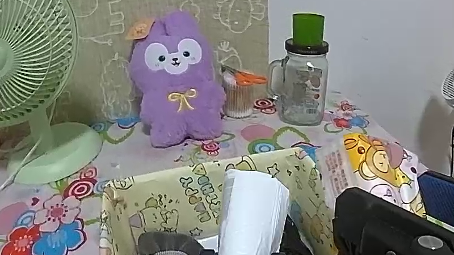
The width of the purple plush toy at (172, 75) is 12 cm.
